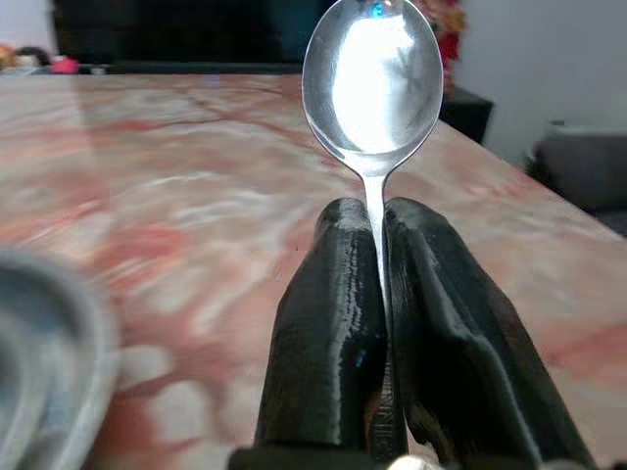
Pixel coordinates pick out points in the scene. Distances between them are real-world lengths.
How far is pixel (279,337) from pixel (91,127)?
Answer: 50.7 centimetres
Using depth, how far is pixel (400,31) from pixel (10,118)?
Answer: 56.4 centimetres
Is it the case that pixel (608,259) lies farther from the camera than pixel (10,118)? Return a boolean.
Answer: false
